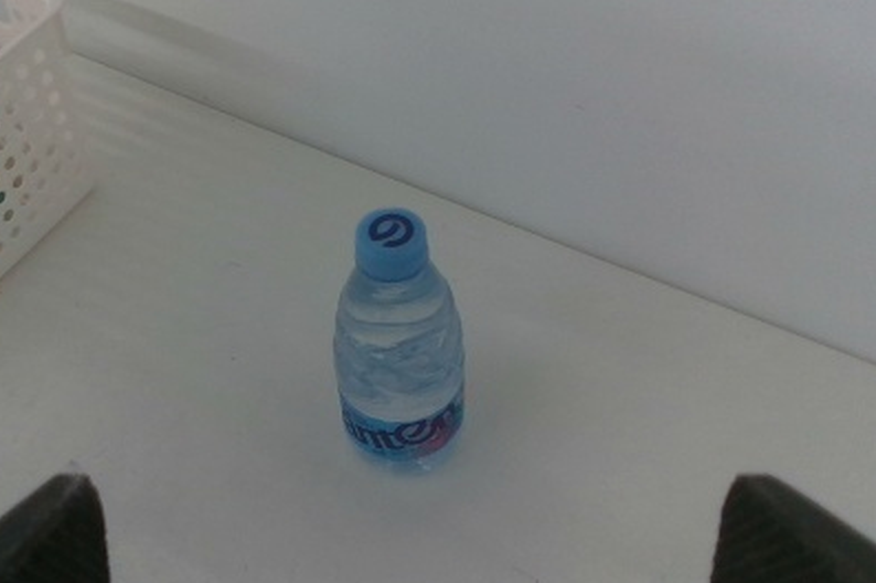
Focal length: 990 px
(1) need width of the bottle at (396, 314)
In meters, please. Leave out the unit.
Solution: 0.060
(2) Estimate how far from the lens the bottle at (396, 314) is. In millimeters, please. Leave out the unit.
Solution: 450
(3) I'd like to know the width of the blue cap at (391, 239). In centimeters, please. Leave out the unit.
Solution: 3.0
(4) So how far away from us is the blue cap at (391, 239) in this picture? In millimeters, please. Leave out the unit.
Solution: 430
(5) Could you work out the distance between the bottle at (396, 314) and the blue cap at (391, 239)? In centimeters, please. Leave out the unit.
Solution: 3.9
